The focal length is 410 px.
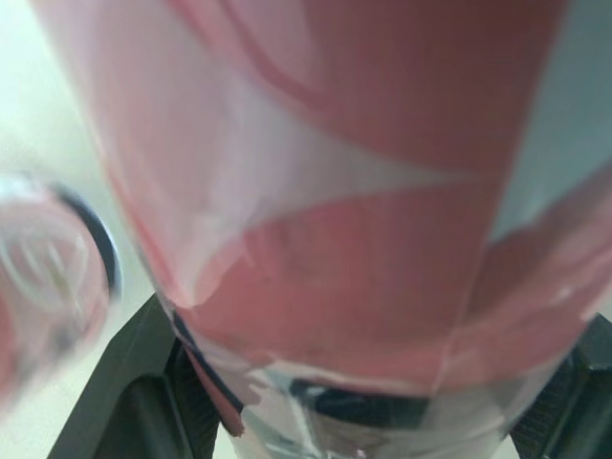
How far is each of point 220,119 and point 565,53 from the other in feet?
0.21

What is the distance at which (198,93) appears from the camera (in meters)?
0.07

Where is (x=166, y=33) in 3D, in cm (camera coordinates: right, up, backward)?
(-2.6, 3.6, -7.5)

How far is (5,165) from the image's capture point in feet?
0.43

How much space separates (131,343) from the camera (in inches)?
2.56

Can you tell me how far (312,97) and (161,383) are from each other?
0.160ft

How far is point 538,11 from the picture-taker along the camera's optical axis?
0.224 feet

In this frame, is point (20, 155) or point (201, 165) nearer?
point (201, 165)

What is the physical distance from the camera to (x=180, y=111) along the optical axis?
0.08 metres

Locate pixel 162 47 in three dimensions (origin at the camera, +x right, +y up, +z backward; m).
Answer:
(-0.027, 0.034, -0.077)

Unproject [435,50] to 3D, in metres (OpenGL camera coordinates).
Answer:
(0.020, 0.028, -0.065)

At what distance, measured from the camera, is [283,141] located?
0.219ft

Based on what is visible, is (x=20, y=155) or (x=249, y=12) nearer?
(x=249, y=12)

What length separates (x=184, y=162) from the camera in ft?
0.25

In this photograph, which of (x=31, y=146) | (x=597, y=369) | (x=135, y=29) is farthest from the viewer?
(x=31, y=146)

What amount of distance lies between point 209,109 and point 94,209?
0.263 feet

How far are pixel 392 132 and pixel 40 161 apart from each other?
4.66 inches

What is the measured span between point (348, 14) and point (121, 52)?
0.05 m

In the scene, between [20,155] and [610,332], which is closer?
[610,332]

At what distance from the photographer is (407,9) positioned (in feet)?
0.20

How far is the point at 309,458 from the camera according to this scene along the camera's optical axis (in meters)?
0.06

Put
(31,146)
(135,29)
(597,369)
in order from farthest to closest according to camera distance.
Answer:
(31,146) → (135,29) → (597,369)
